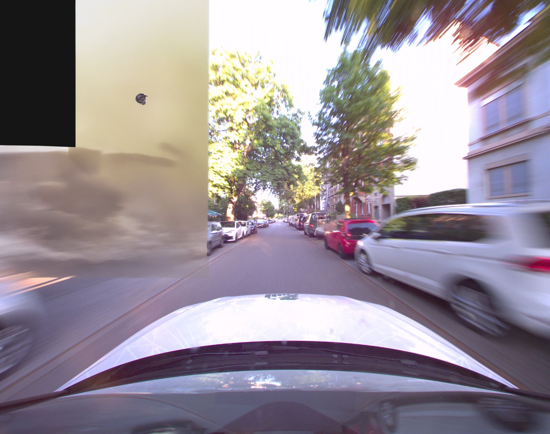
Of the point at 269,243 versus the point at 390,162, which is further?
the point at 269,243

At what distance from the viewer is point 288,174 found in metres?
20.7

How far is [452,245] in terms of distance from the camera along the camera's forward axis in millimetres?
2961

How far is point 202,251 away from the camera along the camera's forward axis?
320 inches

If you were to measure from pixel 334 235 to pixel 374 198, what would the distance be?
2035cm

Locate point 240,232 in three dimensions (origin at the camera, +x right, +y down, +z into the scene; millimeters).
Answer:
(-2943, 1301, 15808)

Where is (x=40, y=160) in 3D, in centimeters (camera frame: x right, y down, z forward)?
(-692, -160, 598)

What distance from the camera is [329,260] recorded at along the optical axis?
23.5 feet

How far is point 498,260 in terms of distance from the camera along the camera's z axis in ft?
7.93

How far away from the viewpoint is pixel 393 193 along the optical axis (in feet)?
70.4

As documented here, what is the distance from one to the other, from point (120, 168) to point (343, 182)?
12091 mm

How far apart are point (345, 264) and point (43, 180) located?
10.4 m

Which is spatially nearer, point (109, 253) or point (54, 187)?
point (54, 187)

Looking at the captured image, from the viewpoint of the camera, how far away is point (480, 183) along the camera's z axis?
40.3 feet

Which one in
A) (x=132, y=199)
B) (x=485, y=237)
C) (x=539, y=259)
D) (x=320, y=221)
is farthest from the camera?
(x=132, y=199)

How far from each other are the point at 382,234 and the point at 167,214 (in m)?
28.3

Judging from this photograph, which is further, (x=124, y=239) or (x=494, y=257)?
(x=124, y=239)

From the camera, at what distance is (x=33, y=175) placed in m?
6.48

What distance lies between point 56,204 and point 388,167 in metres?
15.4

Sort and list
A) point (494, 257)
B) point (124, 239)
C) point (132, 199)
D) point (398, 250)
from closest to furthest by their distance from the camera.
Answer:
point (494, 257) → point (398, 250) → point (124, 239) → point (132, 199)

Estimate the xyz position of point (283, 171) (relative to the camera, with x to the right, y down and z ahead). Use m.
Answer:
(0.42, -3.94, 18.65)

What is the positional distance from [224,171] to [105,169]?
6.92 metres

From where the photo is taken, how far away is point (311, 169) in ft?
46.0
